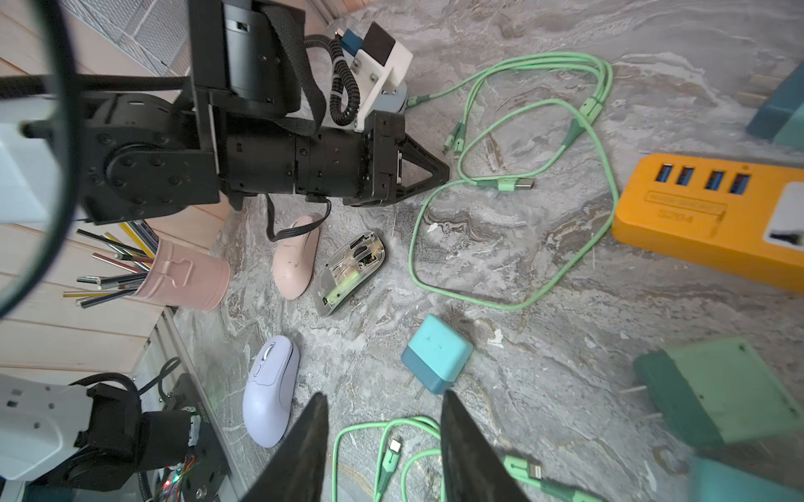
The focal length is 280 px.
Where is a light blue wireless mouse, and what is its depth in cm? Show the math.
Location: (272, 375)
Opposite edges: (246, 386), (292, 394)
Span in the image = √((292 − 246)² + (394 − 386)²) = 47 px
Physical span ≈ 5.3 cm
Depth = focal length × physical span ÷ span in the image = 280 × 5.3 ÷ 47 = 31.6 cm
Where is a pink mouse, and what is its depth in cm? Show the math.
Location: (294, 255)
Opposite edges: (273, 257), (313, 265)
Span in the image = √((313 − 273)² + (265 − 257)²) = 41 px
Physical span ≈ 5.3 cm
Depth = focal length × physical span ÷ span in the image = 280 × 5.3 ÷ 41 = 36.2 cm
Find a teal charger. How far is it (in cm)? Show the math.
Location: (436, 352)
Opposite edges: (419, 380), (453, 330)
Span in the image = √((453 − 419)² + (380 − 330)²) = 60 px
Physical span ≈ 4.6 cm
Depth = focal length × physical span ÷ span in the image = 280 × 4.6 ÷ 60 = 21.5 cm
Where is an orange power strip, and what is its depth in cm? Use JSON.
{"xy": [713, 213], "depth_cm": 15.9}
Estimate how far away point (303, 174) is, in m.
0.230
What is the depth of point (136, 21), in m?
0.423
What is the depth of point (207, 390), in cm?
42.8
